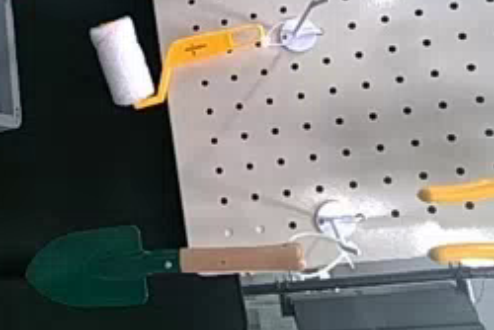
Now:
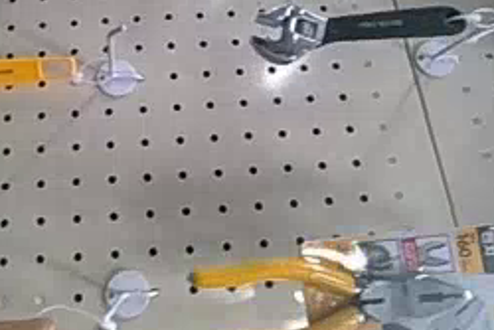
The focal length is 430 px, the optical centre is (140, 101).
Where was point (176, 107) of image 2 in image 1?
[358, 55]
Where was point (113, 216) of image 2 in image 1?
[313, 157]
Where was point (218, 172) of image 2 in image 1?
[407, 110]
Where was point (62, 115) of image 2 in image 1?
[252, 75]
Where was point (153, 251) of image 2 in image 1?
[353, 184]
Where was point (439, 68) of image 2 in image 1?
out of view
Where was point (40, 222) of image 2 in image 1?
[249, 167]
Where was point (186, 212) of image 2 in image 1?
[380, 148]
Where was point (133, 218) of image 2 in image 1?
[331, 157]
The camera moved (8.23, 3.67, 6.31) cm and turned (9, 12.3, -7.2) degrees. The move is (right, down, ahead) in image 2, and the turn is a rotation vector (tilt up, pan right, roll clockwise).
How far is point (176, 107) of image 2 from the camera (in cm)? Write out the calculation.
Same point in image 1: (358, 55)
Lens distortion: small
Corrected for the turn = (358, 55) rotated by (-9, -12.3, 7.2) degrees = (252, 144)
Disparity in x = 252 - 176 = 76 px
Pixels from centre = 252 - 140 = 112 px
Depth = (focal length · move right - pixels from centre · move ahead) / disparity = (430 · 8.23 - 112 · 6.31) / 76 = (3538.9 - 706.72) / 76 = 2832.18 / 76 = 37.3 cm
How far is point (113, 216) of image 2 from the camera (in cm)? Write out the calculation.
Same point in image 1: (313, 157)
Lens distortion: small
Corrected for the turn = (313, 157) rotated by (-9, -12.3, 7.2) degrees = (205, 238)
Disparity in x = 205 - 113 = 92 px
Pixels from centre = 205 - 140 = 65 px
Depth = (focal length · move right - pixels from centre · move ahead) / disparity = (430 · 8.23 - 65 · 6.31) / 92 = (3538.9 - 410.15) / 92 = 3128.75 / 92 = 34.0 cm
